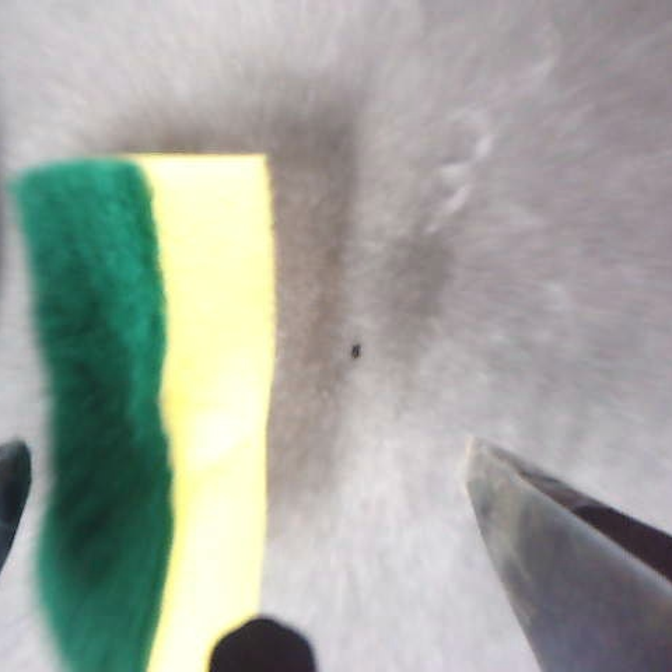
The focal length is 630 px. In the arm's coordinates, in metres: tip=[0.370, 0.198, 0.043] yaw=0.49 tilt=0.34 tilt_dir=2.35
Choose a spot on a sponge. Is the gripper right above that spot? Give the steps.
Sponge: pixel (158, 464)
Spot straight below the gripper: (255, 445)
Error right in the picture ~ -0.022 m
Error up in the picture ~ -0.005 m
Picture right, in the arm's axes = (cos(yaw), sin(yaw)) = (cos(0.49), sin(0.49)) = (0.882, 0.471)
Picture up, in the arm's axes = (-sin(yaw), cos(yaw)) = (-0.471, 0.882)
Move = error right * picture right + error up * picture up = -0.022 * (0.882, 0.471) + (-0.005) * (-0.471, 0.882) = (-0.017, -0.015) m
Target = tip + move = (0.370, 0.198) + (-0.017, -0.015) = (0.353, 0.183) m
Length of the move = sqrt((-0.017)**2 + (-0.015)**2) = 0.023 m
Lined up (within 0.02 m)? 0.023 >= 0.02, so no
